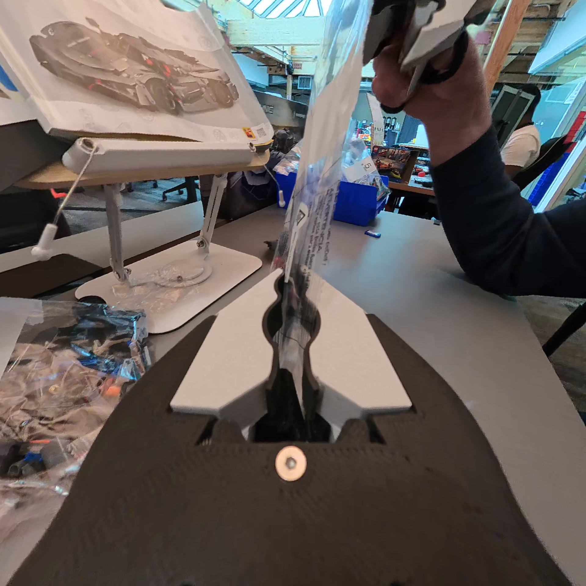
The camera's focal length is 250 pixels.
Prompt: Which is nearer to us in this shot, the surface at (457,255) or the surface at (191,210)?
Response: surface at (457,255)

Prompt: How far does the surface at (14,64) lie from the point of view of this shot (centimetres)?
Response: 17.0

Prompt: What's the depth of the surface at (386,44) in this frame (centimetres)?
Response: 26.2

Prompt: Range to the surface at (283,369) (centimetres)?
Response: 11.1

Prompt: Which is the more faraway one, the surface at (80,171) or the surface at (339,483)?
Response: surface at (80,171)

